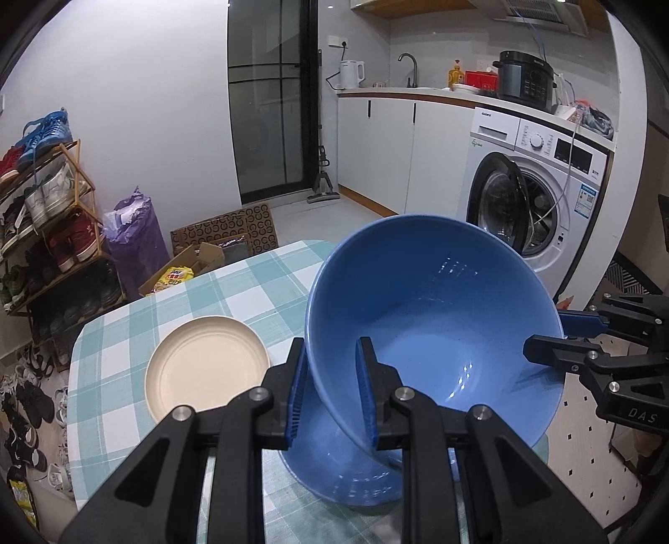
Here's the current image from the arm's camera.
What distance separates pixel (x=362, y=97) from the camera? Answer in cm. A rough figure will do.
142 cm from the camera.
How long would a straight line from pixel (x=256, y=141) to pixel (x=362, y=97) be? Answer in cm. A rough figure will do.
Looks like 80 cm.
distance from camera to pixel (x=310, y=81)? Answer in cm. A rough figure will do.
It's 145 cm away.
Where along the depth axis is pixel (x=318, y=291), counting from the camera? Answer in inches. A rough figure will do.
It's about 5 in away.
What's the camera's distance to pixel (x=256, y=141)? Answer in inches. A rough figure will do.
That's 62 in.
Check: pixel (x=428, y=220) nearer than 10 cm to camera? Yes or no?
No
